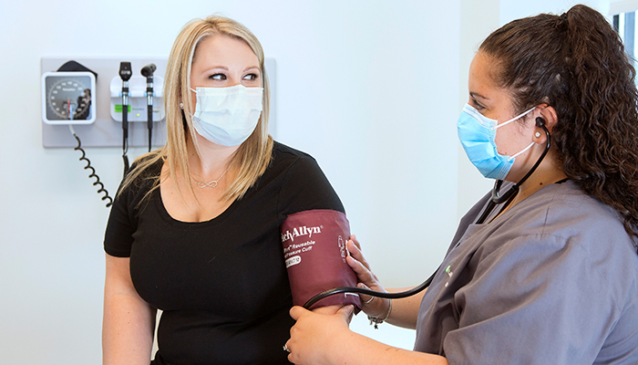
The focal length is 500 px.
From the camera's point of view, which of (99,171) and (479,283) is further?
(99,171)

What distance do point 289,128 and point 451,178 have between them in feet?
2.32

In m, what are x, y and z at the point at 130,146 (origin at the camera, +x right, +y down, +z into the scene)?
(-0.70, -0.13, 1.85)

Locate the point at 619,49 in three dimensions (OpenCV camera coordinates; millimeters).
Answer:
(499, -220, 825)

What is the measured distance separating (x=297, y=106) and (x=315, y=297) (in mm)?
1047

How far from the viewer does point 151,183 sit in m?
1.32

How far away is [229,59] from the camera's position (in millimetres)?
1227

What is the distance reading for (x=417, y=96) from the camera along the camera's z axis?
2000mm

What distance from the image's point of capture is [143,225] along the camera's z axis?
1233 mm

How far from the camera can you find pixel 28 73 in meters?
1.76

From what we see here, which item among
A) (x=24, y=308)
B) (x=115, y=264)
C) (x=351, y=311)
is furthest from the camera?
(x=24, y=308)

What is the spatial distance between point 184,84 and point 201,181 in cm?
25

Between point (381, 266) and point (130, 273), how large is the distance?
1.10 metres

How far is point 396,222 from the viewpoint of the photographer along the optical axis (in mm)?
2041

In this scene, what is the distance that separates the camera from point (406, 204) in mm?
2041

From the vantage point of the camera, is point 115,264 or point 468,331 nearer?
point 468,331

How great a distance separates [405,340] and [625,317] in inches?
36.8

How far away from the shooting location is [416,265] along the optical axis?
2076 millimetres

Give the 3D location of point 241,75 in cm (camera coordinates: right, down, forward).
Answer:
(-20, -27, 125)

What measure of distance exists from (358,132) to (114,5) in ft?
3.33

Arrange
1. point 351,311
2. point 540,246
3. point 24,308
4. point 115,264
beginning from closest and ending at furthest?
point 540,246 → point 351,311 → point 115,264 → point 24,308

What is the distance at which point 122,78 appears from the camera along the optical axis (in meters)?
1.72

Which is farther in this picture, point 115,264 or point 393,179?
point 393,179
